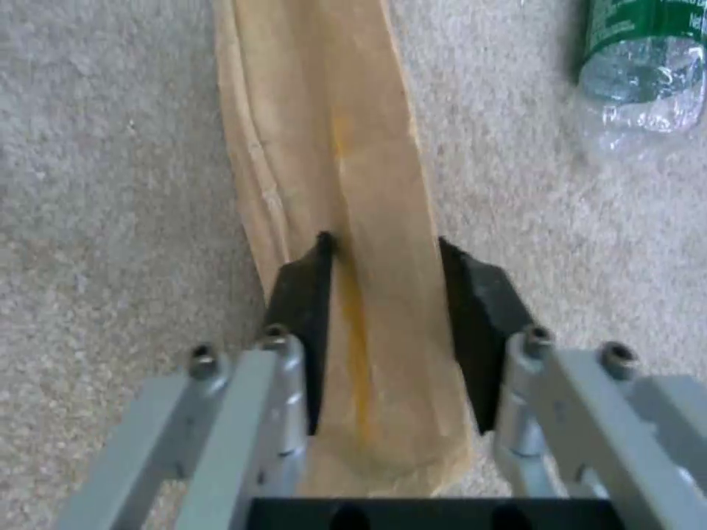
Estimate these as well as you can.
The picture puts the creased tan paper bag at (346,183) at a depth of 126mm.
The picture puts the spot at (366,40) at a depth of 121mm.
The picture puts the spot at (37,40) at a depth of 128mm.
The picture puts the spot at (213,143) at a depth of 151mm.
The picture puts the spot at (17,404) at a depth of 131mm.
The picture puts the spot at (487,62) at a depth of 198mm.
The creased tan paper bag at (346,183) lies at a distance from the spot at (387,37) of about 38mm.
